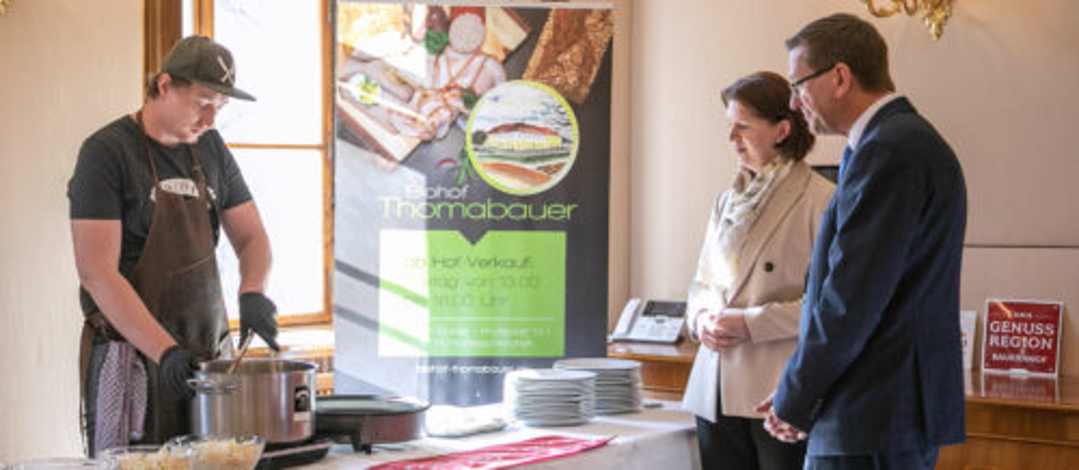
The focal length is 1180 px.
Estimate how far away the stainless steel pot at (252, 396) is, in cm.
221.1
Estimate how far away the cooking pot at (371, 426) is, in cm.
252.1
